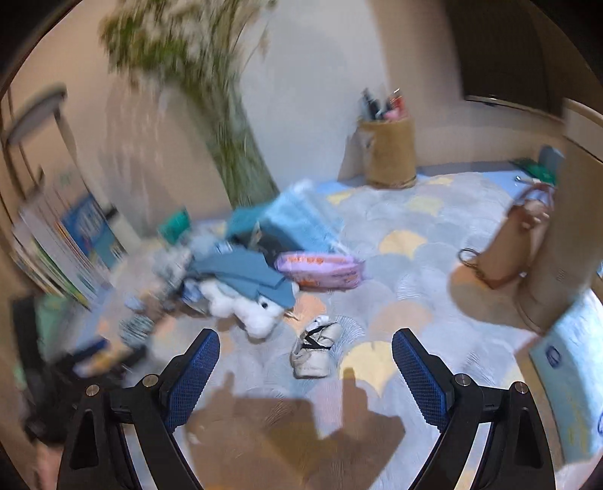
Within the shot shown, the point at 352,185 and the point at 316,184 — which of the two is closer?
the point at 352,185

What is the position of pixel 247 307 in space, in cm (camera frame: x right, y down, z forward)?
(-5.2, 3.7, 21.0)

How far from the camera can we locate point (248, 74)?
0.282 metres

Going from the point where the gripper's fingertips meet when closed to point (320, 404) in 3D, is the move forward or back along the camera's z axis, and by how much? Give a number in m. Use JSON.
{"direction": "forward", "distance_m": 0.035}

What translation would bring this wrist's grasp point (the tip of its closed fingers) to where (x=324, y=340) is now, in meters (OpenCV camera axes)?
(0.016, 0.023, 0.055)

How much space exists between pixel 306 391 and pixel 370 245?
181 millimetres

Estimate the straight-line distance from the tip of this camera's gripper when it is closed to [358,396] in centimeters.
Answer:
8.5

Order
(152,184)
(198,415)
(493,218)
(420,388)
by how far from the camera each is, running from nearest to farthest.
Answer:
(420,388) < (198,415) < (493,218) < (152,184)

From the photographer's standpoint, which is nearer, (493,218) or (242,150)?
(493,218)

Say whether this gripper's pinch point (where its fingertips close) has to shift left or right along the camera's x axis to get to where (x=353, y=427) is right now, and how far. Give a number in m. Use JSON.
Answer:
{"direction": "right", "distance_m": 0.037}

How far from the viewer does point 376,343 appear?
18.9cm

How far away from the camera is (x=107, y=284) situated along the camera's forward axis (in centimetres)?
41.3

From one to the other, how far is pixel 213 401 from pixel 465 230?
0.350 m

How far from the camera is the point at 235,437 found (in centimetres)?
15.6

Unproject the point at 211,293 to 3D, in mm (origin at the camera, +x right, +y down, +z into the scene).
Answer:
(-92, 25, 219)

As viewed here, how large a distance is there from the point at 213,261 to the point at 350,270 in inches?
5.35

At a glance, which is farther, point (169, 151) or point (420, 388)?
point (169, 151)

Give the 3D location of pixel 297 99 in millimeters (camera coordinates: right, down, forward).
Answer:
(-9, -286, 322)

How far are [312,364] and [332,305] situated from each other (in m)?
0.071

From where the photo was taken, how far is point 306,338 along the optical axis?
0.617 ft

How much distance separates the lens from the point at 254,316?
207 millimetres

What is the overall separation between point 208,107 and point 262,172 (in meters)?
0.147

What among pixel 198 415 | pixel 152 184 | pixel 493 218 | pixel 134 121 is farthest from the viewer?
pixel 152 184

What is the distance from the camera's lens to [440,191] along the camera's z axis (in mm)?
310

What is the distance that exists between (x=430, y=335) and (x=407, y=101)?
0.395 metres

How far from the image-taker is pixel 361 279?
0.795 feet

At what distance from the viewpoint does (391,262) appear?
247 millimetres
